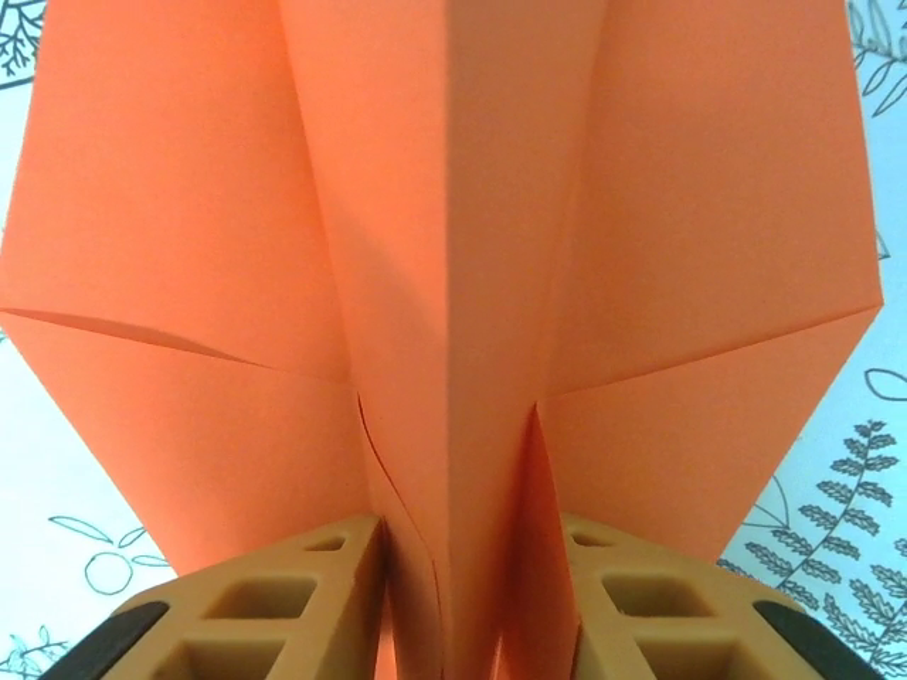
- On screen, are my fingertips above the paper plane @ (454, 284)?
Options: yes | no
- no
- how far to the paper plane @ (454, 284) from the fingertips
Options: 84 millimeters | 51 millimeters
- 51 millimeters
